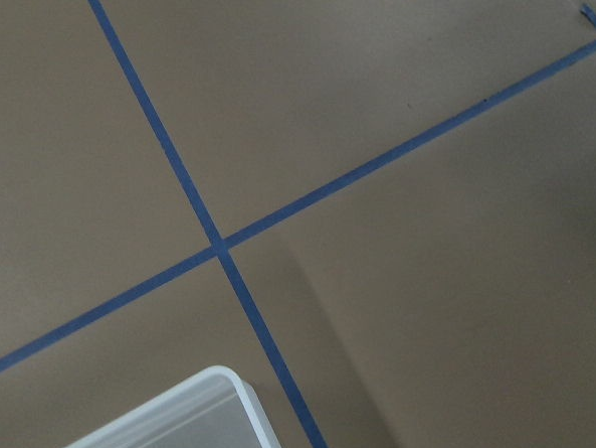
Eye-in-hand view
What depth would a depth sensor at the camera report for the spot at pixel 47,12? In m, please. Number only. 0.459
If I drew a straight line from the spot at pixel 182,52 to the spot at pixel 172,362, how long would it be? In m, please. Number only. 0.281
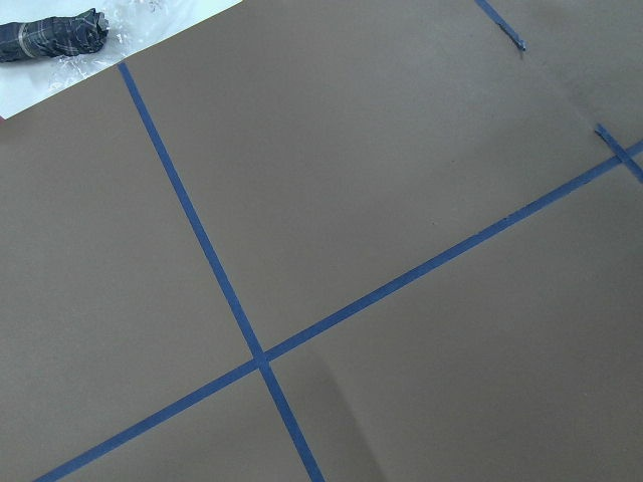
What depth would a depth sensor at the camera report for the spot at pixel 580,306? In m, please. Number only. 0.409
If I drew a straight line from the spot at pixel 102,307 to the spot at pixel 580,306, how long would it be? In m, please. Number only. 0.442
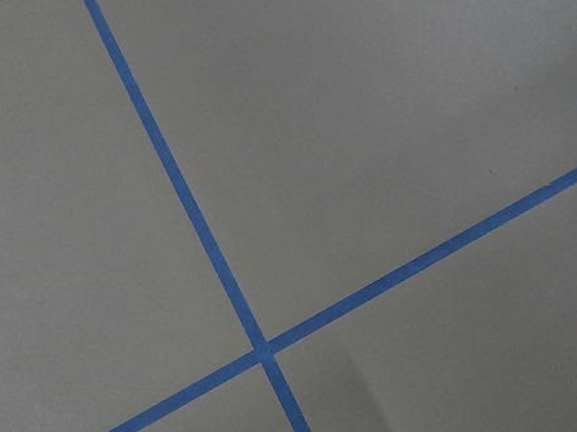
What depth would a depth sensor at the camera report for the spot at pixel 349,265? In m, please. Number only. 0.421
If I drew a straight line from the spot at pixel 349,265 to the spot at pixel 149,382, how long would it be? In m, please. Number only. 0.160
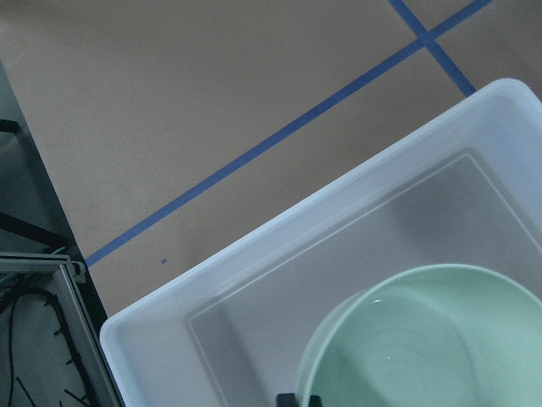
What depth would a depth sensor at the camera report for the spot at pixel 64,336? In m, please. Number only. 1.205
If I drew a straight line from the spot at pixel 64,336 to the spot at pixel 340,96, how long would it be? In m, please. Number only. 1.202
